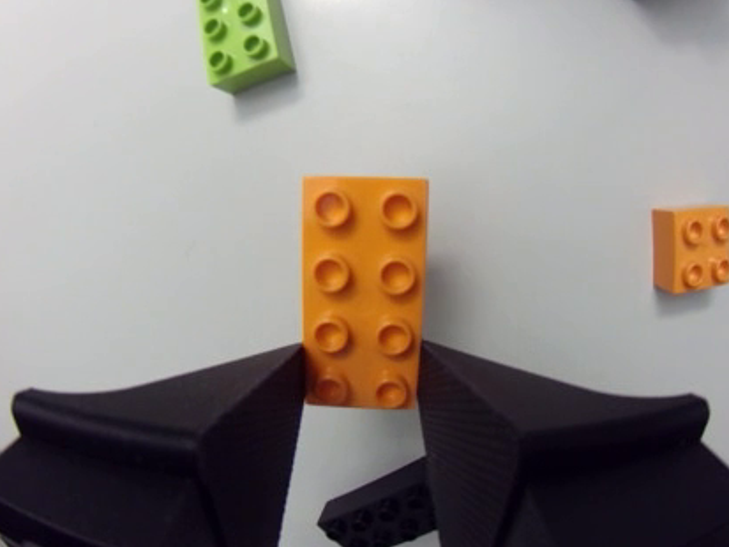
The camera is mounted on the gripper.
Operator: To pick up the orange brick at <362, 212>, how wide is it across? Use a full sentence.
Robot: To grasp the orange brick at <362, 212>, the gripper must open about 0.030 meters.
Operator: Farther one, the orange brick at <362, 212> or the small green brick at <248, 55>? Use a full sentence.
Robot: Between the orange brick at <362, 212> and the small green brick at <248, 55>, the more distant from the lens is the small green brick.
